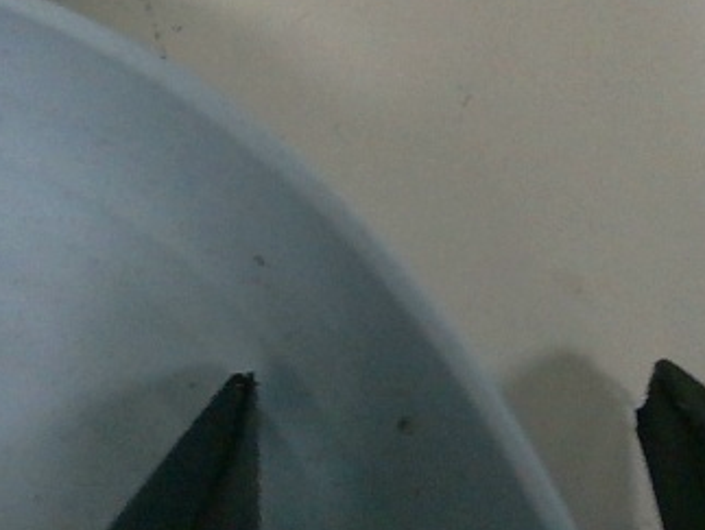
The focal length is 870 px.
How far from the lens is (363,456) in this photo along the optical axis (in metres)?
0.101

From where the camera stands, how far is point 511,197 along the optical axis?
4.64 inches

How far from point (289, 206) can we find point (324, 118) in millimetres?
28

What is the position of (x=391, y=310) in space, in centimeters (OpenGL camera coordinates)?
(0.4, -0.5, -9.6)

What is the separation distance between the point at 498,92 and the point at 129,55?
51mm

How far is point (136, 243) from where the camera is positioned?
0.354 ft

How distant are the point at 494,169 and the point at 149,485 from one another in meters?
0.063

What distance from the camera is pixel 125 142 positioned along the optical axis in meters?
0.103

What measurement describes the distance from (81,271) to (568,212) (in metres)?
0.064

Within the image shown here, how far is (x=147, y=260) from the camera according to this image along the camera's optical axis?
0.108m

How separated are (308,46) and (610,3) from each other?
0.143 ft

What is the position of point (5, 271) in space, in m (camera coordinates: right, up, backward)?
(-0.046, -0.001, -0.114)

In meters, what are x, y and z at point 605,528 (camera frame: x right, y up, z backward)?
(0.031, -0.032, -0.108)

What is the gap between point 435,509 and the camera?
97 millimetres

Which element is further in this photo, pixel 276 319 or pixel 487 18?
pixel 487 18

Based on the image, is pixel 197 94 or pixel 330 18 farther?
pixel 330 18

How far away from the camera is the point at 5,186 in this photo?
0.364 feet

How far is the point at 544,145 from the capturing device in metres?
0.119

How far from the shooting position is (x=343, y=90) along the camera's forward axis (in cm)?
12.2

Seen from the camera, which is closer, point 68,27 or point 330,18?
point 68,27

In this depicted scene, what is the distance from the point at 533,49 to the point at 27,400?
83 mm
